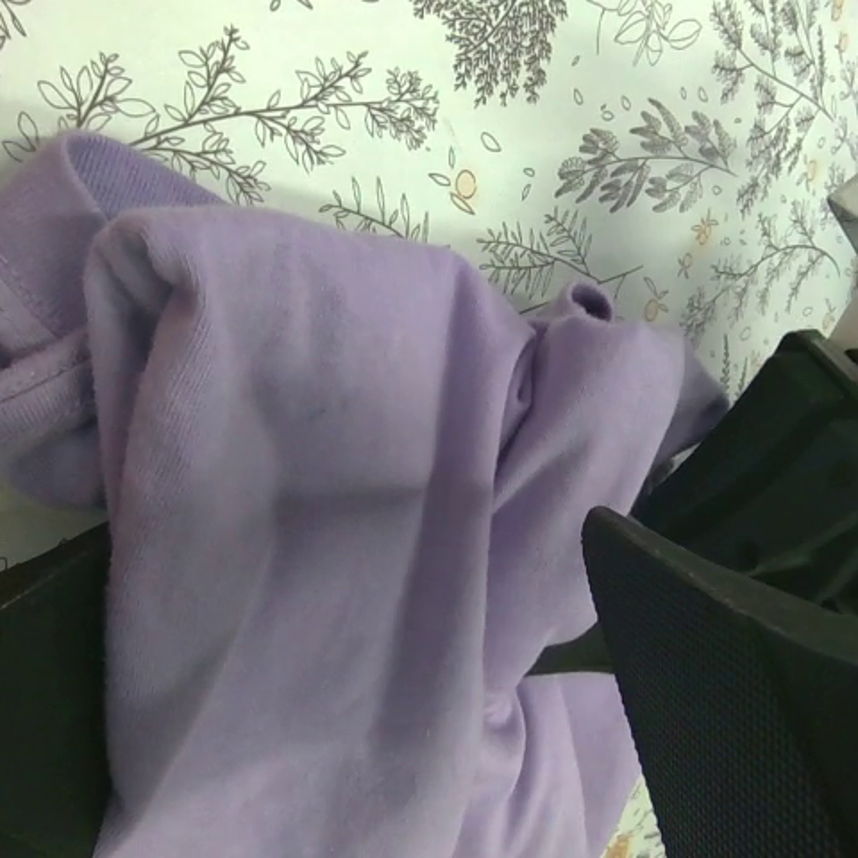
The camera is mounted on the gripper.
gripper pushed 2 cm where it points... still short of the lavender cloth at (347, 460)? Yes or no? no
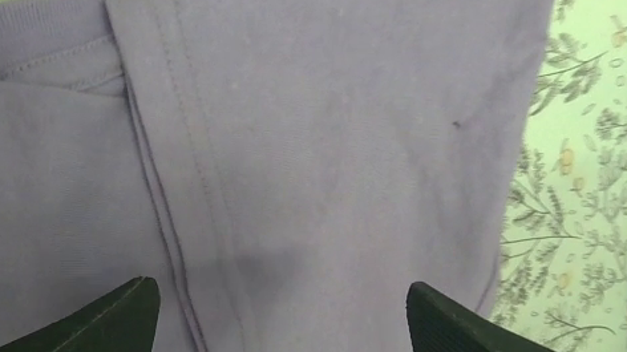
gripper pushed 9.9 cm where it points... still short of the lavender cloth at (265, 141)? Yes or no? no
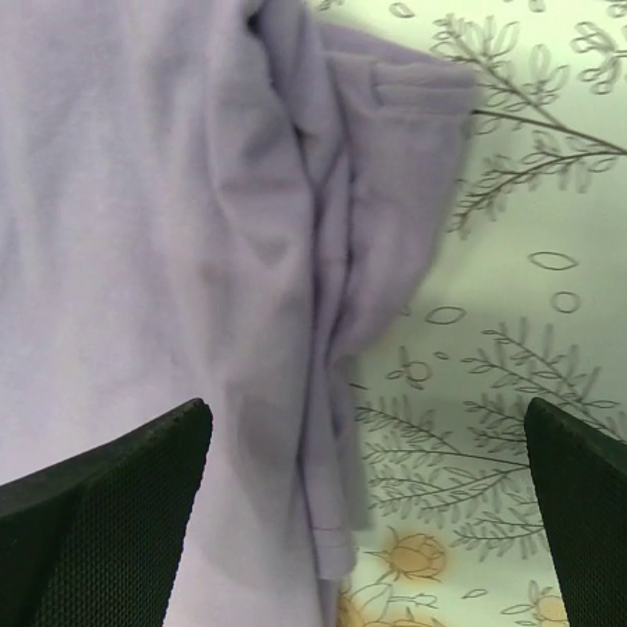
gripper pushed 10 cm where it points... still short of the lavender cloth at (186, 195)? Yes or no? no
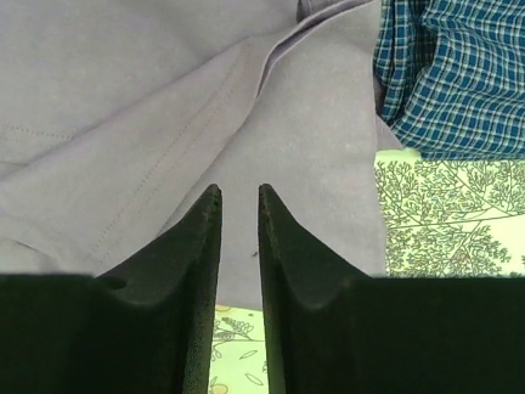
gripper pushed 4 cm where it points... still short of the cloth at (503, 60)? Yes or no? yes
